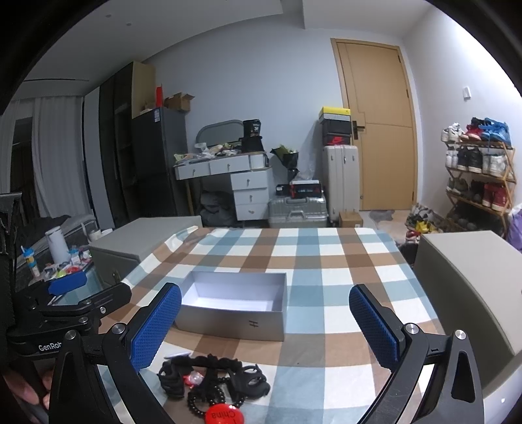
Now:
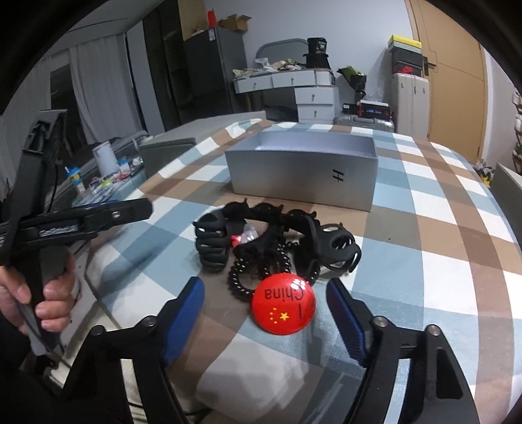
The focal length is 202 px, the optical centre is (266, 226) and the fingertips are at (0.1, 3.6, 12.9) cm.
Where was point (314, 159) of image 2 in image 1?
[235, 314]
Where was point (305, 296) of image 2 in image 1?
[236, 415]
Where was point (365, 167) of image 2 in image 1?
[273, 317]
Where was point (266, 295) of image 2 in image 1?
[213, 416]
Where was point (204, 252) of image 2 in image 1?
[167, 390]
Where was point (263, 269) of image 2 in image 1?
[208, 399]
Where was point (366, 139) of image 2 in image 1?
[279, 276]
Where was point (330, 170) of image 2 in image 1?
[247, 320]
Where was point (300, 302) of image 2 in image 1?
[234, 418]
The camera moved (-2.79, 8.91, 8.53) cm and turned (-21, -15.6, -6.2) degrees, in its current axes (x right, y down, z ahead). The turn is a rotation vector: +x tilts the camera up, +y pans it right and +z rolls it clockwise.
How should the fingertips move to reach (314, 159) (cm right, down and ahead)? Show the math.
Same point in image 1: (235, 314)
Lens distortion: too large to triangulate
Depth ≈ 19.9 cm
Right of the camera ≈ 5.1 cm
Down from the camera ≈ -7.0 cm
Offset = (right, down, depth) - fingertips = (5.1, -7.0, 19.9) - (0.1, 3.6, 12.9) = (5.0, -10.6, 7.0) cm
Between the fingers? no
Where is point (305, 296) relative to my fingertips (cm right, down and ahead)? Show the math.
Same point in image 1: (236, 415)
Lens distortion: too large to triangulate
Depth ≈ 12.7 cm
Right of the camera ≈ 2.6 cm
Down from the camera ≈ 4.6 cm
Offset = (right, down, depth) - fingertips = (2.6, 4.6, 12.7) - (0.1, 3.6, 12.9) = (2.5, 1.0, -0.2) cm
Between the fingers? maybe
